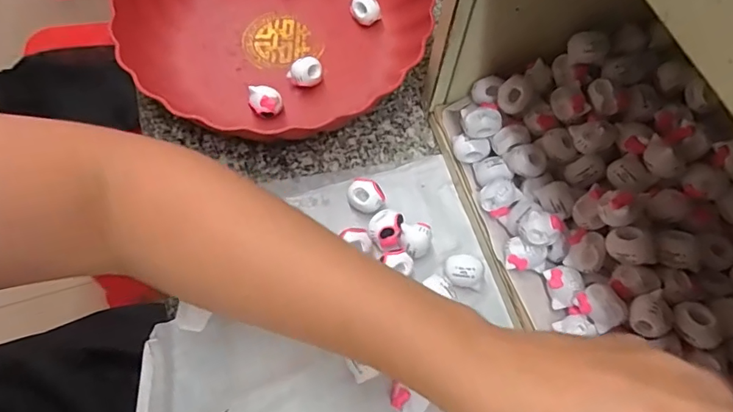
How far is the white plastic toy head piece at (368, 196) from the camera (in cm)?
33.9
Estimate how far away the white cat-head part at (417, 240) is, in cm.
32.4
